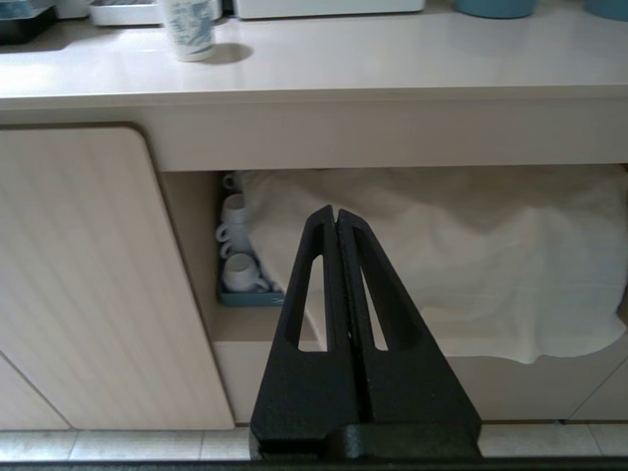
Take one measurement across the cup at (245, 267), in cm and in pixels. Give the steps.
Real span ≈ 7.4 cm
Endpoints: (245, 254), (245, 292)
Span in pixels = 292 - 254 = 38 px
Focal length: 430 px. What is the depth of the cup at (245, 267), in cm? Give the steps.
Distance from the camera = focal length * real span / span in pixels = 430 * 7.4 / 38 = 83.7 cm
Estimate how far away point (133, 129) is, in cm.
49.0
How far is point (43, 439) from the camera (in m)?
1.062
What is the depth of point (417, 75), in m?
0.483
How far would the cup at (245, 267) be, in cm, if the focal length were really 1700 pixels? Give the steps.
Distance from the camera = focal length * real span / span in pixels = 1700 * 7.4 / 38 = 331.1 cm
